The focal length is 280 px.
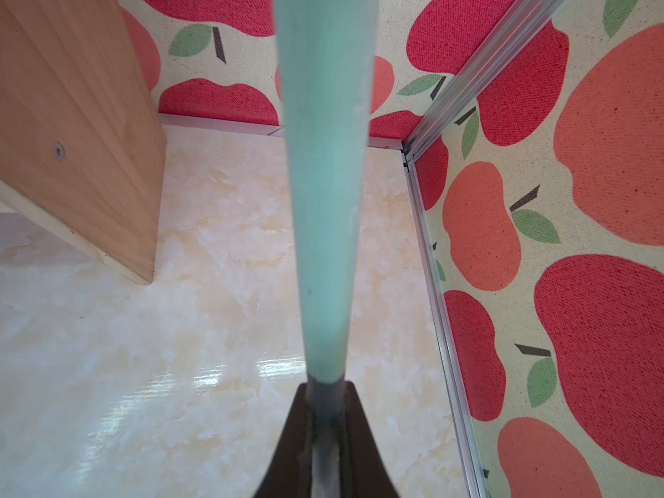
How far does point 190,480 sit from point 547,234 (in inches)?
19.05

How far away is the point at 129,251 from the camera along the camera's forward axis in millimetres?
262

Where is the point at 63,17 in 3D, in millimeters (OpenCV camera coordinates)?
(-156, -125, 152)

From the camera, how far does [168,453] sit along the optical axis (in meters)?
0.295

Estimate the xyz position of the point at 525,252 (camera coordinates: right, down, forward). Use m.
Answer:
(0.254, 0.004, 0.379)

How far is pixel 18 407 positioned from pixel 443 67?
25.62 inches

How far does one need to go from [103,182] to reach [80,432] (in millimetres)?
245

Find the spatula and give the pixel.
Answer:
(325,216)

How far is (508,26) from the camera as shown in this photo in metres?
0.363

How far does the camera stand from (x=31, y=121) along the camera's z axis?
134mm

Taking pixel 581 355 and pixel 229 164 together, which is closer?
pixel 581 355

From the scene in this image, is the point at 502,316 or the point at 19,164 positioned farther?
the point at 502,316

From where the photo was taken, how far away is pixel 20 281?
296 mm

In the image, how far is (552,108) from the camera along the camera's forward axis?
34.4 centimetres

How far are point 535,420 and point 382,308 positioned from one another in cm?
22.7

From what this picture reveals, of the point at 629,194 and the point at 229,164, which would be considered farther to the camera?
the point at 229,164

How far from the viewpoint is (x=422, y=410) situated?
0.396 m

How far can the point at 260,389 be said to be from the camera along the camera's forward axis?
340 mm
